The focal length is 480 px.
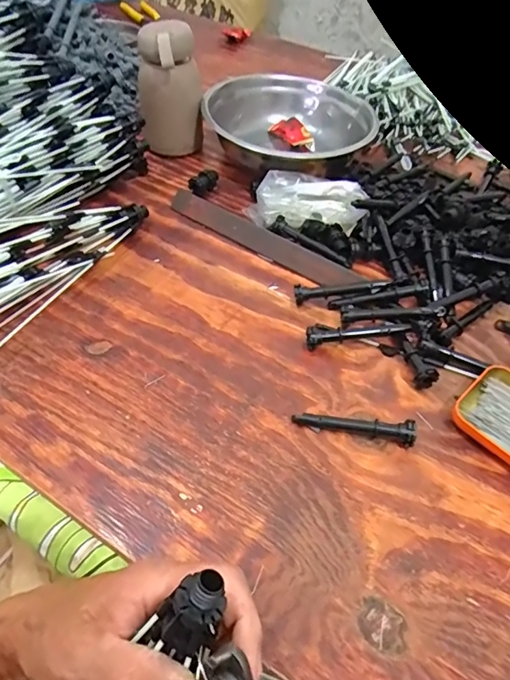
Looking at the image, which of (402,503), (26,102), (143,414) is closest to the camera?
(402,503)

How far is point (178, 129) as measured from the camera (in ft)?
2.113

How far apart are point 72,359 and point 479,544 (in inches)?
13.83

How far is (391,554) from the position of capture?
331mm

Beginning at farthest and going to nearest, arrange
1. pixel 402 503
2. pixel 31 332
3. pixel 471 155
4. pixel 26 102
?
pixel 471 155 → pixel 26 102 → pixel 31 332 → pixel 402 503

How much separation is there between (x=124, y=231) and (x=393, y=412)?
330mm

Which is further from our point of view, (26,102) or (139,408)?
(26,102)

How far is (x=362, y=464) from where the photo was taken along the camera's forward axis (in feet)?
1.229

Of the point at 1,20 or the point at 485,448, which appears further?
the point at 1,20

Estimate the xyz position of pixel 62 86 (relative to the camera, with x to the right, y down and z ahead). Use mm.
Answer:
(-201, -265, 507)

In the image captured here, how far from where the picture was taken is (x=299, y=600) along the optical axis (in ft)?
1.013

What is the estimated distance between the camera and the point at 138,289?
48.4cm

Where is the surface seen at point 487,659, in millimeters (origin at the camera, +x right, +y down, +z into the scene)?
(140, 192, 292)

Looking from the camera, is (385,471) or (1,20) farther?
(1,20)

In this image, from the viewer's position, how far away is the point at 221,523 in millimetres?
338

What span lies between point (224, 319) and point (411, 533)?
0.244 m

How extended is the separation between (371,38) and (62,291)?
70.69 inches

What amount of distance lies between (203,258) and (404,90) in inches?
21.02

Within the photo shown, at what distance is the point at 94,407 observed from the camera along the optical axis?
39.5 cm

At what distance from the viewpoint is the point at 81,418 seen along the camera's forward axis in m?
0.386

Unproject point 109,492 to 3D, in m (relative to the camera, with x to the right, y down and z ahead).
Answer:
(-0.104, 0.109, 0.347)

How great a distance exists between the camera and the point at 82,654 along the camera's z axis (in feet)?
0.733

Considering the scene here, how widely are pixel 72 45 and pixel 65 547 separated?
2.459 feet
